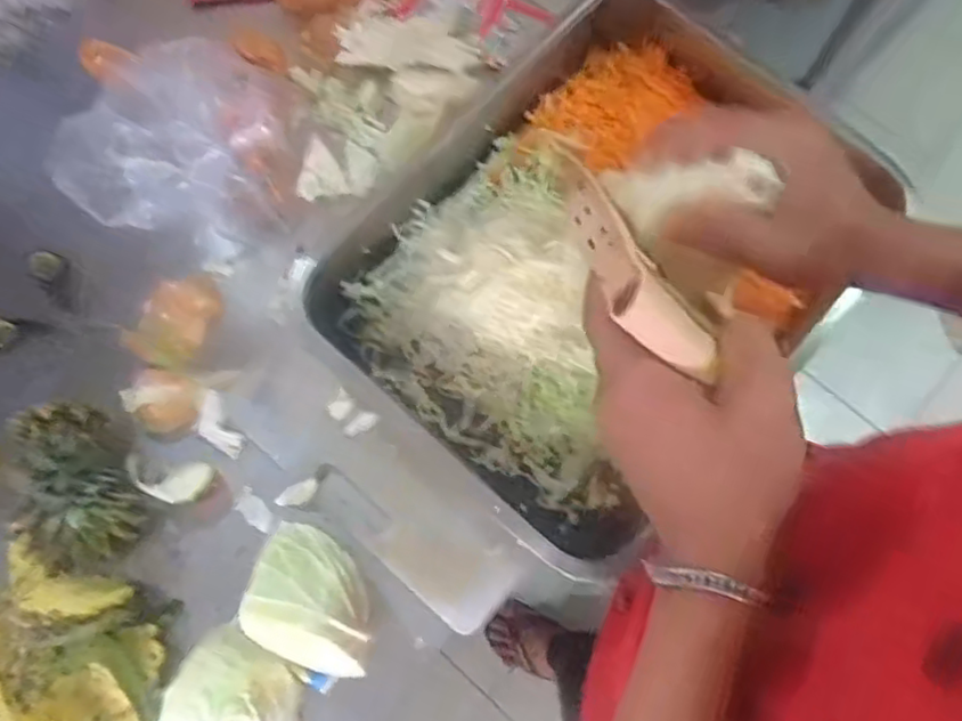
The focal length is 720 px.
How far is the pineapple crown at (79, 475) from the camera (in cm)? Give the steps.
Opposite edges: (77, 402), (77, 568)
Real size ~ 13.0 cm
Size in the image = 568 - 402 = 166 px
Depth = focal length * real size / size in the image = 720 * 13.0 / 166 = 56.4 cm
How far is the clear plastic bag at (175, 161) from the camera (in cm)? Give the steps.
Opposite edges: (48, 148), (304, 148)
Real size ~ 21.8 cm
Size in the image = 304 - 48 = 256 px
Depth = focal length * real size / size in the image = 720 * 21.8 / 256 = 61.3 cm
